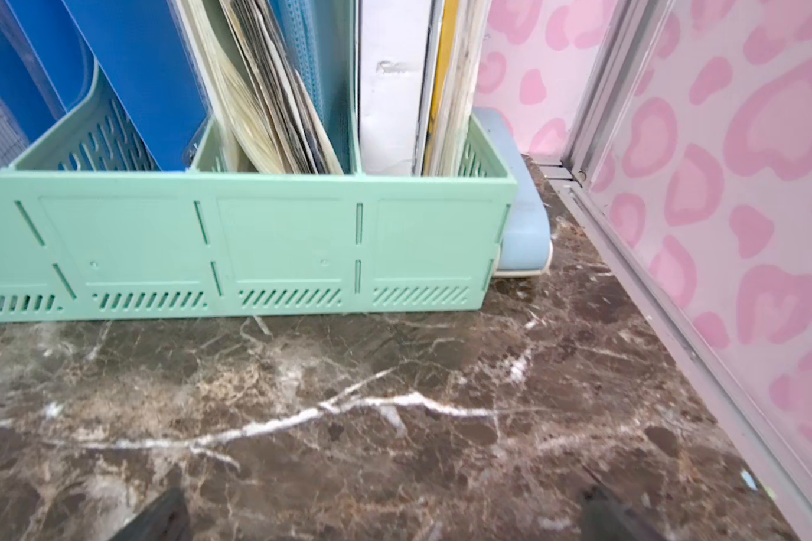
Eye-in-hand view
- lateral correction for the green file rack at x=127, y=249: Left
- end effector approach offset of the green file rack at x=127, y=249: 5.2 in
